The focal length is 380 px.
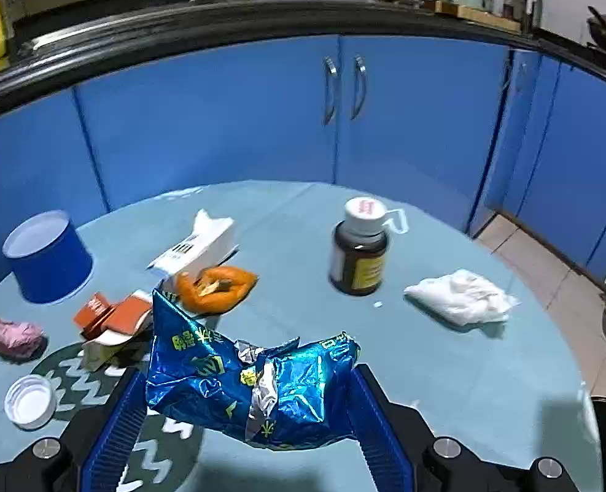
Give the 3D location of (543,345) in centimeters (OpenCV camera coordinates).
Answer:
(20.5, 7.5, 26.3)

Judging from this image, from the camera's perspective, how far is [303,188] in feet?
1.430

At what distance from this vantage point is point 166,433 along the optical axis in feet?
0.655

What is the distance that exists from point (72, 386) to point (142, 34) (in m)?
0.346

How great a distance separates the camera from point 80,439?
0.216 feet

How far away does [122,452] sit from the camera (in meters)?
0.078

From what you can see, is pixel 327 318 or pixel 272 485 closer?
pixel 272 485

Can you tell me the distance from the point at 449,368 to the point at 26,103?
17.15 inches

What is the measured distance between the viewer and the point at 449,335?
27.2cm

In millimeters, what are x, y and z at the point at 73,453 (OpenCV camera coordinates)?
(-48, 44, 61)

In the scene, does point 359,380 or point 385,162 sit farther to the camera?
point 385,162

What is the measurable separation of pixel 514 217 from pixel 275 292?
59.61 inches

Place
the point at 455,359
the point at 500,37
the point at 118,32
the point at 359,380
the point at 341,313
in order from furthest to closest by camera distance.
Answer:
the point at 500,37 → the point at 118,32 → the point at 341,313 → the point at 455,359 → the point at 359,380

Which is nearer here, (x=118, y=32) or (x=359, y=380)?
(x=359, y=380)

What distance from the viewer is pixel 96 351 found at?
22.3cm

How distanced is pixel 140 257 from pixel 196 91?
8.20 inches

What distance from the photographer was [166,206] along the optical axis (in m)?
0.401

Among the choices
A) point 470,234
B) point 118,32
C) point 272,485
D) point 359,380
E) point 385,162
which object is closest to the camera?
point 359,380

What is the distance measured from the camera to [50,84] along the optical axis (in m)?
0.285

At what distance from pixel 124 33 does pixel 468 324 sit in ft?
1.407

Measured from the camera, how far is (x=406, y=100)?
0.678m

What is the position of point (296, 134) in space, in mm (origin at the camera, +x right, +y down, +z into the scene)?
(-6, -166, 544)

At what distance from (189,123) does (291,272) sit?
232 mm
